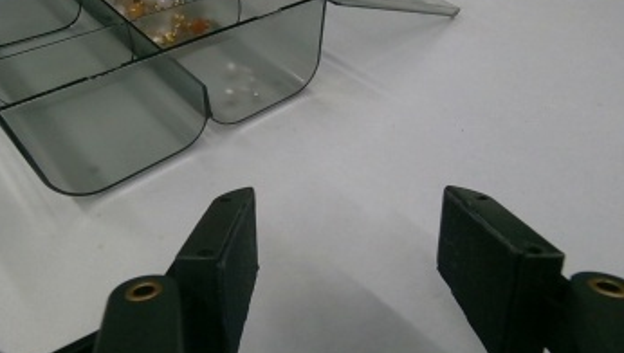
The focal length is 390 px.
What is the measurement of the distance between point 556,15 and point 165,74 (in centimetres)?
26.5

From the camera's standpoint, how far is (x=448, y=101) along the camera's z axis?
19.2 cm

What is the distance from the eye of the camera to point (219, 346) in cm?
6.7

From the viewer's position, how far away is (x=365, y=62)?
21.1cm

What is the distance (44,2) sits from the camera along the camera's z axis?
0.645ft

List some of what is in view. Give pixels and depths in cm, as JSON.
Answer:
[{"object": "box", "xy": [141, 72], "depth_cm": 12.2}]

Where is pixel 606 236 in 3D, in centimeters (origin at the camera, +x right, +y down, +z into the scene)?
(10.9, 2.2, 14.3)

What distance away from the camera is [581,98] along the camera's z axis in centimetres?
20.2

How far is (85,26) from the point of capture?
0.687 ft

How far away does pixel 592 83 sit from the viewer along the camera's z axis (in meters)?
0.212

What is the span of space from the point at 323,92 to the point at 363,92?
0.020 metres

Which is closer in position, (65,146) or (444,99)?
(65,146)

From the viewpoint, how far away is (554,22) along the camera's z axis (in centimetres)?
25.9

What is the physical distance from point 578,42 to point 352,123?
0.171m

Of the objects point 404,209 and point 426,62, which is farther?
point 426,62

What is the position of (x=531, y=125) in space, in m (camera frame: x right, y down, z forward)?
(0.104, -0.024, 0.184)

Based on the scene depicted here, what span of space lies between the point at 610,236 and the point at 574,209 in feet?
0.049

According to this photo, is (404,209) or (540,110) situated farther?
(540,110)
